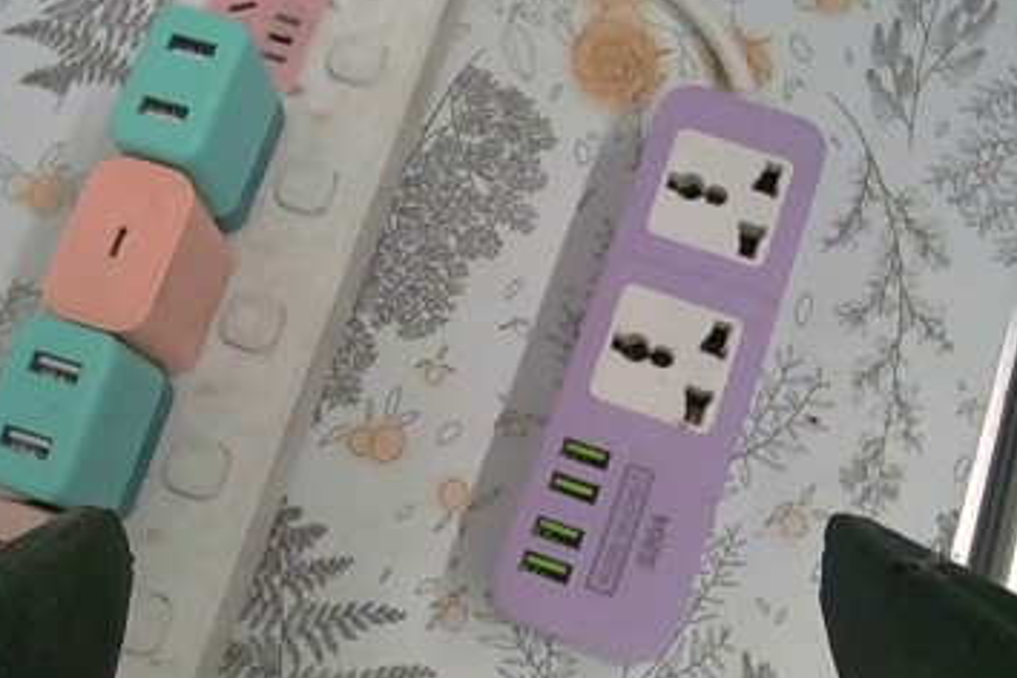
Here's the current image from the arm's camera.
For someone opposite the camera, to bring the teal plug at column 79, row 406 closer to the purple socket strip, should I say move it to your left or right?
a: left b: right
a
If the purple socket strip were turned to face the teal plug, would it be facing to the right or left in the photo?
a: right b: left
b
